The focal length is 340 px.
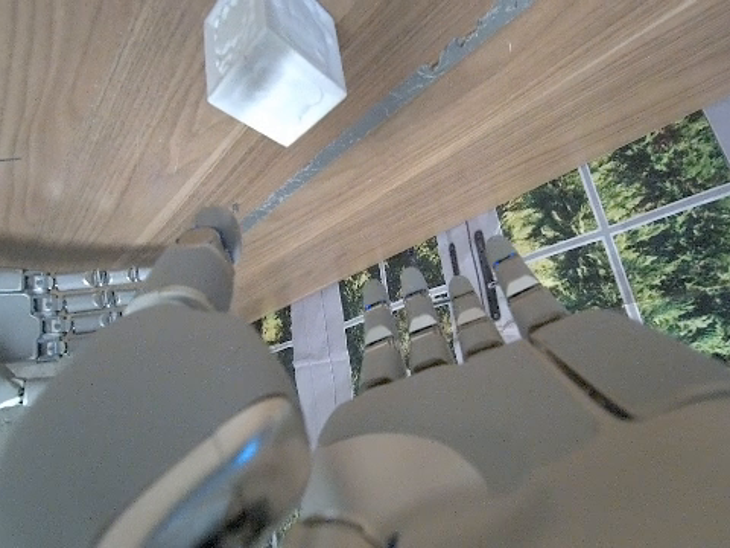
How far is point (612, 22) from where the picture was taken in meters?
0.238

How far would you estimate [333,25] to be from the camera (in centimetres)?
20.7

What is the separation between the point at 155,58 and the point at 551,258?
431 mm

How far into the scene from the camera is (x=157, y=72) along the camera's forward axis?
22.7 cm

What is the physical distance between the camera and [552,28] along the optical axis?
236 mm

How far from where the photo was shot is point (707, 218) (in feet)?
1.078

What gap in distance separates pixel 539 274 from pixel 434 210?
6.19 inches

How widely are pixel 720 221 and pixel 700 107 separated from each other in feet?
0.373

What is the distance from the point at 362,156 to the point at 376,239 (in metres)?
0.193

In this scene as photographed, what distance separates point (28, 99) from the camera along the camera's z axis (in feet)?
0.764

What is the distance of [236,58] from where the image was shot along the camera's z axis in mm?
172

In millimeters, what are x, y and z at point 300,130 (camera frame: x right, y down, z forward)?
(-39, -81, 213)

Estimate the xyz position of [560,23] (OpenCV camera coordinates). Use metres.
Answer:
(0.138, -0.161, 0.234)

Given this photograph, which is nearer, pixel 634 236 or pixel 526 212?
pixel 634 236

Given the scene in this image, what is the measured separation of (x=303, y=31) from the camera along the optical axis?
18.1 cm

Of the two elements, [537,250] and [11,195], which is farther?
[537,250]

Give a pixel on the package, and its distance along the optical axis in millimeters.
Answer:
(276, 64), 173 millimeters

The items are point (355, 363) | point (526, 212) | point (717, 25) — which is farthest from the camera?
point (355, 363)
